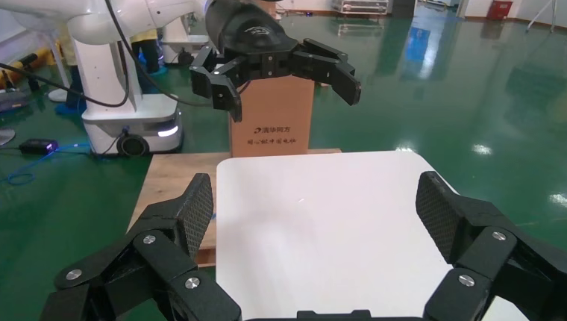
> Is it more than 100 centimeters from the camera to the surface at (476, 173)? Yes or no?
yes
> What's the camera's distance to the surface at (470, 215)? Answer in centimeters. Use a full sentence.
In camera coordinates, the surface at (470, 215) has a depth of 10.9 centimeters.
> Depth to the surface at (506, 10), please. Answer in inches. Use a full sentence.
Measured from the camera, the surface at (506, 10) is 259.7 inches away.
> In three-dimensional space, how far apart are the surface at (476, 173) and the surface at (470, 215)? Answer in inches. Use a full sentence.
The actual distance between the surface at (476, 173) and the surface at (470, 215) is close to 96.1 inches.
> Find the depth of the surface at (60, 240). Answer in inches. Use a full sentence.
The surface at (60, 240) sits 62.8 inches from the camera.
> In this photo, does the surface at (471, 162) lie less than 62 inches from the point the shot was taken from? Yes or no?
no
